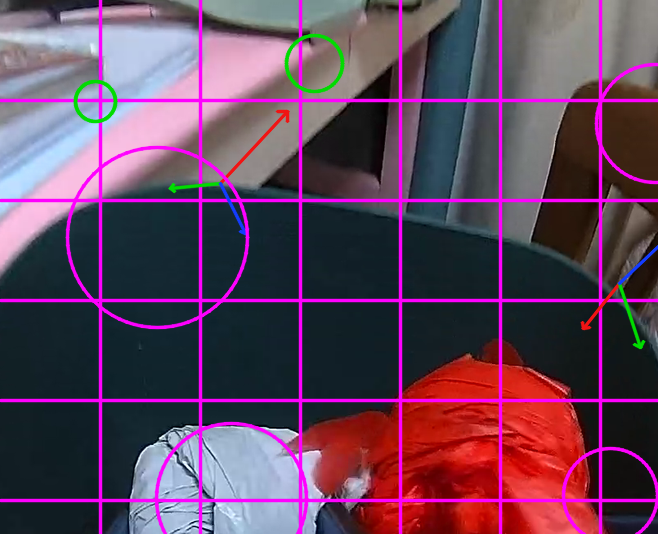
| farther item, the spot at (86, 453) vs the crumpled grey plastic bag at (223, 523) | The spot at (86, 453) |
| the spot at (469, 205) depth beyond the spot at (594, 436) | 40 inches |
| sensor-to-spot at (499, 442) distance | 5 inches |
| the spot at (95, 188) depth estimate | 9 inches |
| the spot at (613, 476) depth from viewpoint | 8 inches |
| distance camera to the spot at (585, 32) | 37 inches |
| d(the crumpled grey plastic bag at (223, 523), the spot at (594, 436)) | 6 inches |
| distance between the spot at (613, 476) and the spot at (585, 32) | 37 inches |
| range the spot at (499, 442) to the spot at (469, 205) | 45 inches |
